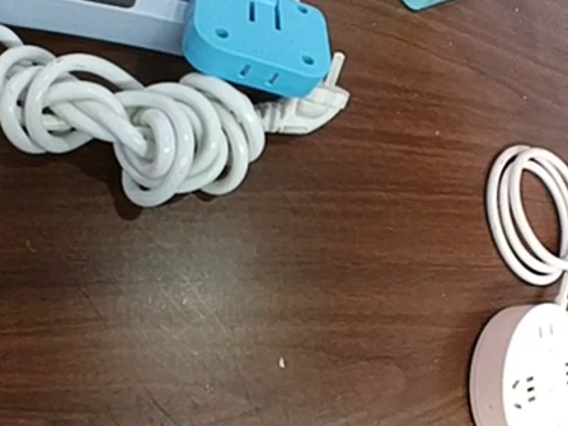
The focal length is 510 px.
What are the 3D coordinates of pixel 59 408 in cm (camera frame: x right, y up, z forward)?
(-9.5, -8.0, 18.9)

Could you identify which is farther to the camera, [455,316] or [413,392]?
[455,316]

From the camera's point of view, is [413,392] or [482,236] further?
[482,236]

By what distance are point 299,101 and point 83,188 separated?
110mm

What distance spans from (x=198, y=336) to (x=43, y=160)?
0.107 meters

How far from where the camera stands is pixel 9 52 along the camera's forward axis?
0.605 ft

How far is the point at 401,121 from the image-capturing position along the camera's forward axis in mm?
309

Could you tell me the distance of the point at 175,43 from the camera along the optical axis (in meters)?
0.235

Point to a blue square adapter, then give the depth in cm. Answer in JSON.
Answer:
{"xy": [256, 35], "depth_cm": 21.0}

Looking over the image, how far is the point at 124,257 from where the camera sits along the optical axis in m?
0.217

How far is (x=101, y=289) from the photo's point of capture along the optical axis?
21.0 centimetres

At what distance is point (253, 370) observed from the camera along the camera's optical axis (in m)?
0.230

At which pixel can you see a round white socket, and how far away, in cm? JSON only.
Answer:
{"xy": [530, 378], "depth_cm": 27.2}

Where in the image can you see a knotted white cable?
[120, 118]

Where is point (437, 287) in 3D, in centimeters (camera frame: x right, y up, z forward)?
(9.1, -4.3, 29.1)

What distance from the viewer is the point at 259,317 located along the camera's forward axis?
238 mm

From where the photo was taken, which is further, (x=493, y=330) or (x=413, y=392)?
(x=493, y=330)

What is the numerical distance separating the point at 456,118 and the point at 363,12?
0.096 metres

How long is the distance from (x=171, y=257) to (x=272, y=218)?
56 mm

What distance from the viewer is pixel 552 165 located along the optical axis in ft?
1.181
